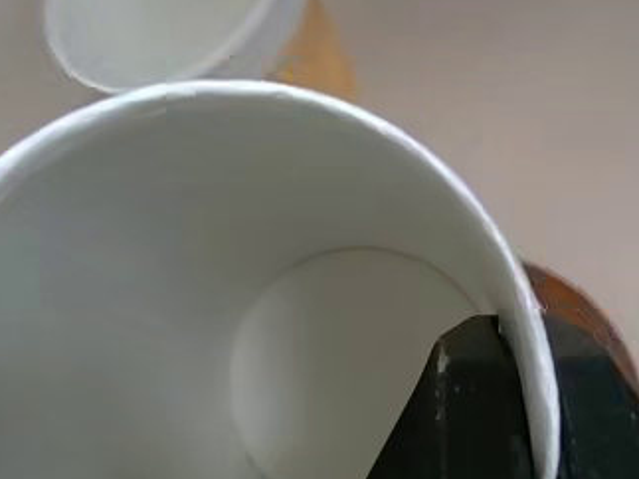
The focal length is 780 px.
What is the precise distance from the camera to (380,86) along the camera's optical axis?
281 millimetres

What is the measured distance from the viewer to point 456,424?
0.212 ft

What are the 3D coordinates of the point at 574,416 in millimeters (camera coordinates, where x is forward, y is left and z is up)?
(64, -22, -15)

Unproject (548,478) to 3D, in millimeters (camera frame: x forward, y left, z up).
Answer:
(61, -19, -20)

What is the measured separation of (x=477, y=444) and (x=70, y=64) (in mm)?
185

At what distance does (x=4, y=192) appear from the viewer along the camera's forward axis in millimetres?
77

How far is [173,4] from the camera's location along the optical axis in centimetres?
22.3

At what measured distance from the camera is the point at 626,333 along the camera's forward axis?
0.728 feet

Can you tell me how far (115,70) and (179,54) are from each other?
0.018 metres

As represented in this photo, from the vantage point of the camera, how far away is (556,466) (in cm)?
6.2

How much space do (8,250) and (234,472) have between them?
0.069m

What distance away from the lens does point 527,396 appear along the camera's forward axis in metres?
0.067

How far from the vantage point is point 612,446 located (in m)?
0.061

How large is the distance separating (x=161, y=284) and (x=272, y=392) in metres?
0.034

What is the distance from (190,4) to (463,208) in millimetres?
163

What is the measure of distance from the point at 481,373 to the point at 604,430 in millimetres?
12

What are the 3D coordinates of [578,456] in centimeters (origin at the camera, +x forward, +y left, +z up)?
(6.1, -2.1, -1.8)

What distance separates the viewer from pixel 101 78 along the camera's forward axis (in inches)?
8.48
